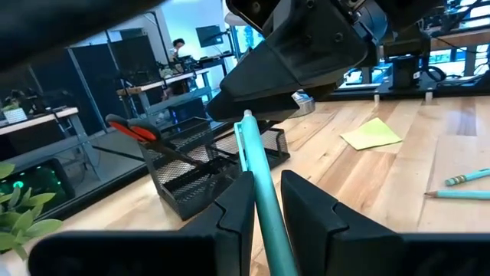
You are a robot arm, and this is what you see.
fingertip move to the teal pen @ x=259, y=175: 0.2 in left, 0.2 in up and 0.0 in back
